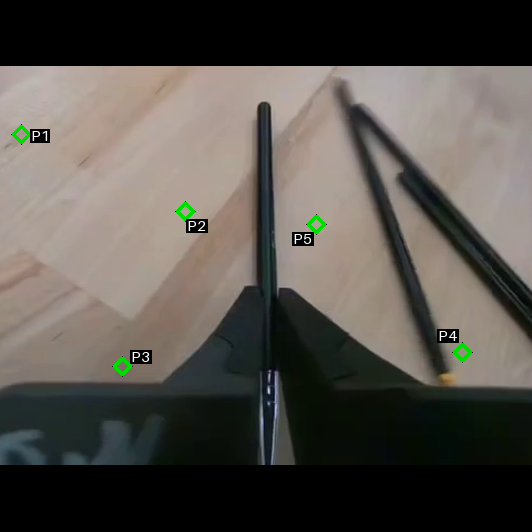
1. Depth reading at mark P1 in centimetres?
11.5
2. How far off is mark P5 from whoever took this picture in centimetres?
12.6
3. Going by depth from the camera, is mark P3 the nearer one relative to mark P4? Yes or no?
yes
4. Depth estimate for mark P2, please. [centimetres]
11.7
